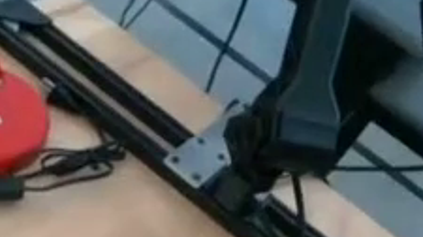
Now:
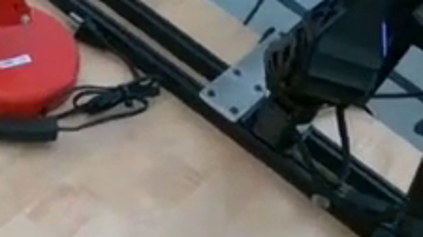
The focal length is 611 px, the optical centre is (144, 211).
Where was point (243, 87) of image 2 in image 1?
[206, 155]
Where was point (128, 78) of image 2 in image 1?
[96, 142]
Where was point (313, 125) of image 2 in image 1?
[272, 193]
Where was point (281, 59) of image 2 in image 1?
[241, 127]
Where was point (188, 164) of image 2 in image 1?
[151, 227]
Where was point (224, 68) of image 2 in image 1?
[189, 136]
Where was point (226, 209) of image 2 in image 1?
out of view
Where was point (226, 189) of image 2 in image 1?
out of view
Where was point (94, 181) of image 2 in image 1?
out of view
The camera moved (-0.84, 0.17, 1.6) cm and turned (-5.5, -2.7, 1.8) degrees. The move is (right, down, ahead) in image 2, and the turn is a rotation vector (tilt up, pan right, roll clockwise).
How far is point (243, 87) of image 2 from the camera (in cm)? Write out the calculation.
Same point in image 1: (206, 155)
Lens distortion: small
Corrected for the turn = (206, 155) rotated by (5.5, 2.7, -1.8) degrees = (234, 92)
Disparity in x = 234 - 243 = -9 px, too small to triangulate
Estimated depth: about 67.6 cm
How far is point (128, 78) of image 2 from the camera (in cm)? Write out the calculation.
Same point in image 1: (96, 142)
Lens distortion: small
Corrected for the turn = (96, 142) rotated by (5.5, 2.7, -1.8) degrees = (121, 83)
Disparity in x = 121 - 128 = -7 px, too small to triangulate
Estimated depth: about 66.8 cm
